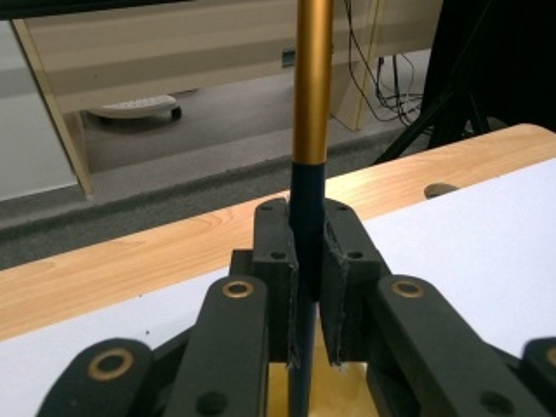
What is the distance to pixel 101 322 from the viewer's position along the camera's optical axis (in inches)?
11.08

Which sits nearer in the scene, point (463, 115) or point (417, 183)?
point (417, 183)

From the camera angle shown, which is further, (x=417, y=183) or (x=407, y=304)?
(x=417, y=183)

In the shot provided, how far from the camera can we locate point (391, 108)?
1.854 meters

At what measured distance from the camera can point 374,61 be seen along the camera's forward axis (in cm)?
161.4

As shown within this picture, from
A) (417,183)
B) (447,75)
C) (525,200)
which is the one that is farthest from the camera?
(447,75)

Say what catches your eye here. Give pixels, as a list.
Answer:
- stick [311,96]

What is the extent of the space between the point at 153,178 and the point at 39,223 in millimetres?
413

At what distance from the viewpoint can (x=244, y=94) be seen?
1963mm

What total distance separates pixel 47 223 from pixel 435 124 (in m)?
1.449

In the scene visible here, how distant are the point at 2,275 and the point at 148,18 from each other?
972 mm

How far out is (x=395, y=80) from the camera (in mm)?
1775

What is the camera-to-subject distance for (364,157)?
1.580 meters

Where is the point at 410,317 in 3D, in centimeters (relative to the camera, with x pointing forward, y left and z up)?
(6.3, -2.2, -1.8)

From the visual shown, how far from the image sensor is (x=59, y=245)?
1149 mm

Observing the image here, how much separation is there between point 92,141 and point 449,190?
5.082ft

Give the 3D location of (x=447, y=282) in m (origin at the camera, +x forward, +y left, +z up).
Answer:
(0.320, -0.141, -0.062)

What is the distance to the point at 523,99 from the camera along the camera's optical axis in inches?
46.84
